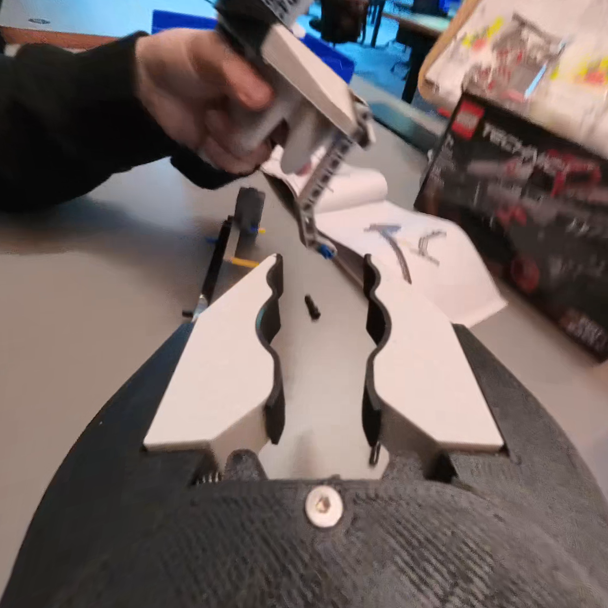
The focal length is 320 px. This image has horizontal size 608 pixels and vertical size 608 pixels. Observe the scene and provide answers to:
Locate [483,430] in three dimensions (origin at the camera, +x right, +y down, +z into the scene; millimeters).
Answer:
(37, 25, 64)

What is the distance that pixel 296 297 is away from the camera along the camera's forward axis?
10.94 inches

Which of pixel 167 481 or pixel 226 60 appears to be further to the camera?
pixel 226 60

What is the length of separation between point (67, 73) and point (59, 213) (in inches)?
4.89

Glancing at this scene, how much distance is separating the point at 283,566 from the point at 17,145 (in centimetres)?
33.7

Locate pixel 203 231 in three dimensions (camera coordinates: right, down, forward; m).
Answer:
(-0.098, -0.073, 0.316)

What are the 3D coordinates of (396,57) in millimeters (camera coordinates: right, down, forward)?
(1444, -3821, 4573)

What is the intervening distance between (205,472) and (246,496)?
0.017 metres

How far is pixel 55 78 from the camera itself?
233 mm

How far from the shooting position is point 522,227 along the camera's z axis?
29.6 cm

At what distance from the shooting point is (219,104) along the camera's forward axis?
0.202 meters

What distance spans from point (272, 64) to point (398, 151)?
0.456 m

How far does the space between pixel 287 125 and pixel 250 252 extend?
5.12 inches

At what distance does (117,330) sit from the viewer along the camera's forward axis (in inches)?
9.22

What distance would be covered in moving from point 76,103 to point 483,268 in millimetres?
374

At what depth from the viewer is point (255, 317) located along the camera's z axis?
0.095 m

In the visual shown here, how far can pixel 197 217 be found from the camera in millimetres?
331

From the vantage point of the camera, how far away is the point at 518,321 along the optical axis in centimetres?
29.5

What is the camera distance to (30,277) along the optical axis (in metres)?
0.254

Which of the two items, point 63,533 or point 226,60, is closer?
point 63,533

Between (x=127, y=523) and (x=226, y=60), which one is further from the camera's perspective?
(x=226, y=60)
